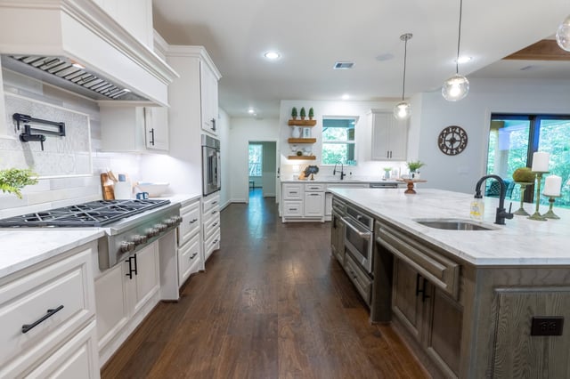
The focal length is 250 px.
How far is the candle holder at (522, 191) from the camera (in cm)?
164.4
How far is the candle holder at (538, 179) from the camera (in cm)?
150.2
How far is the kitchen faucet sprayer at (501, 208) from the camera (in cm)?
138.2
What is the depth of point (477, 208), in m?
1.43
